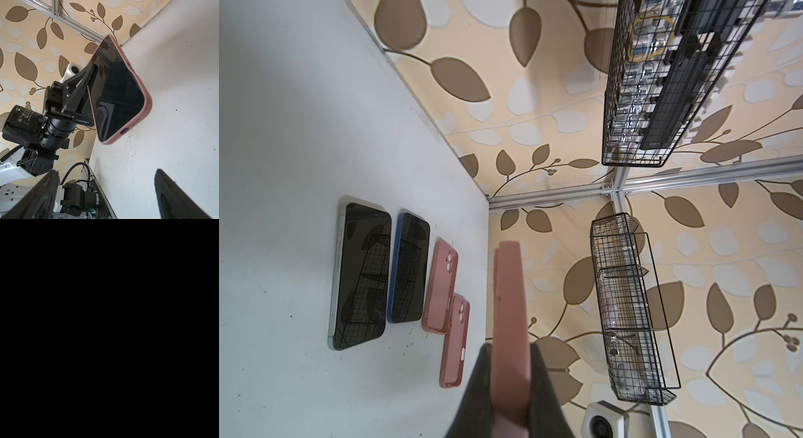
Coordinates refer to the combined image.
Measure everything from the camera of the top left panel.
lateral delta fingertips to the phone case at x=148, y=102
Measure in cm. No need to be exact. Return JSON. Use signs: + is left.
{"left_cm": -4}
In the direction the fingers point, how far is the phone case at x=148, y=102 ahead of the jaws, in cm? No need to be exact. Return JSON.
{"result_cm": 3}
